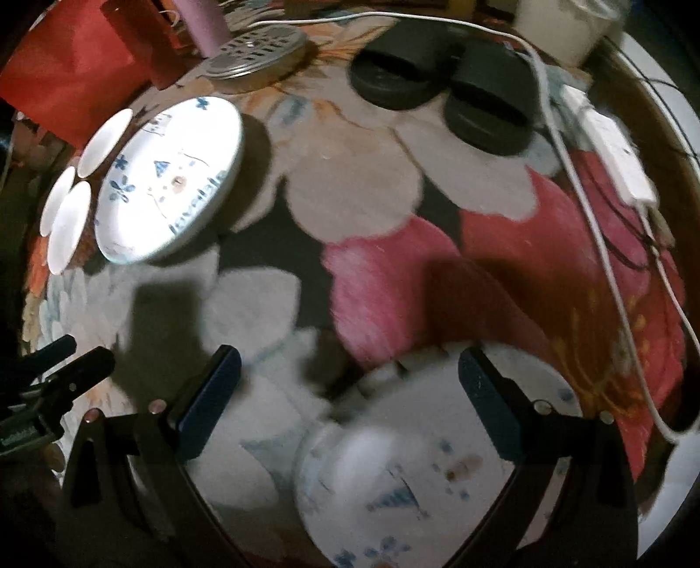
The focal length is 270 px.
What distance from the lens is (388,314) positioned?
0.581ft

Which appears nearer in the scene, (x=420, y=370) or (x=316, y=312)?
(x=420, y=370)

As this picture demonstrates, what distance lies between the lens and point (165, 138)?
223mm

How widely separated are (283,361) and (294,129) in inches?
8.03

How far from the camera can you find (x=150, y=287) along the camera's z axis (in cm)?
19.8

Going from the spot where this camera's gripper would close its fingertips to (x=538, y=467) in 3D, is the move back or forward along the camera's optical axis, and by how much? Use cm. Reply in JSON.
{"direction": "back", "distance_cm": 8.7}

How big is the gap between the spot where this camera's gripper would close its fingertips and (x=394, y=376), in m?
0.032

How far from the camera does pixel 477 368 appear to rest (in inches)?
3.60

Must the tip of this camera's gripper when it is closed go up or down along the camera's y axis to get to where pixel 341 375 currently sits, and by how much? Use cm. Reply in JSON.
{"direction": "down", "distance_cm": 2.8}

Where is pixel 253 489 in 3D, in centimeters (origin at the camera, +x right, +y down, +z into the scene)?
(-7.1, 16.4, 15.1)

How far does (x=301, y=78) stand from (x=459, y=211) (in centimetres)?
23.1

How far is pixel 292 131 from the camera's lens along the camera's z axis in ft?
0.729

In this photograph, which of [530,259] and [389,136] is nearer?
[530,259]

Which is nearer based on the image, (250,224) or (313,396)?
(313,396)

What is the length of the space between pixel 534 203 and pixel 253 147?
26.2 cm

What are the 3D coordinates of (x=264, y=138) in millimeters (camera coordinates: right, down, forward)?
(-78, -133, 223)

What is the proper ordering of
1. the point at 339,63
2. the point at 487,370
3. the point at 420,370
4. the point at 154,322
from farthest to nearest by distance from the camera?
the point at 339,63
the point at 154,322
the point at 420,370
the point at 487,370

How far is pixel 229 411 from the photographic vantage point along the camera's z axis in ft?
0.554

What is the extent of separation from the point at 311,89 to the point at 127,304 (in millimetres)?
290

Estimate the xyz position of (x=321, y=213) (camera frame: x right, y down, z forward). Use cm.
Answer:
(-1.8, -4.9, 19.8)

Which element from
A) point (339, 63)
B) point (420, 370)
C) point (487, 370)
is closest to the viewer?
point (487, 370)

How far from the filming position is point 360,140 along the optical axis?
0.213 meters

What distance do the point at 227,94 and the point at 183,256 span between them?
214mm

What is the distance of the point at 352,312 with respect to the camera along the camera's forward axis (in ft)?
0.589

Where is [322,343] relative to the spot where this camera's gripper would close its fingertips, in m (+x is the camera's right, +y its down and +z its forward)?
(-0.017, 0.007, 0.047)

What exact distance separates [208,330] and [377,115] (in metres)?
0.238

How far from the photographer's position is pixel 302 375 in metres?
0.172
